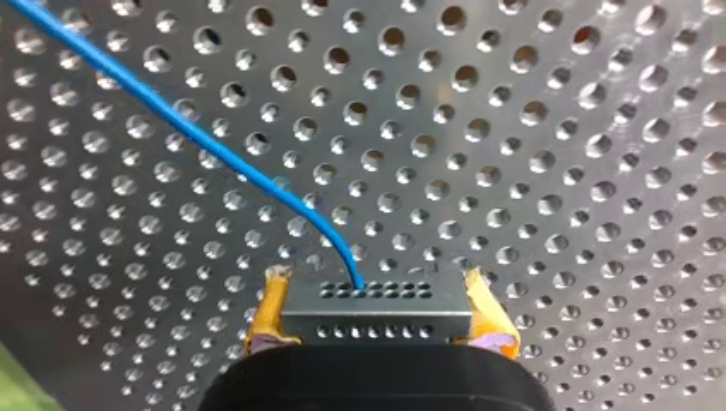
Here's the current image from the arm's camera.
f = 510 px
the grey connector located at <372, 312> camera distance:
10.9 cm
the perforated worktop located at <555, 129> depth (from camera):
18.8 cm
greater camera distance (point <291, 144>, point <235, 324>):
Point <235, 324>
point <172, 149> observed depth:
20.1 cm
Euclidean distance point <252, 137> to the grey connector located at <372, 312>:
11.4 cm
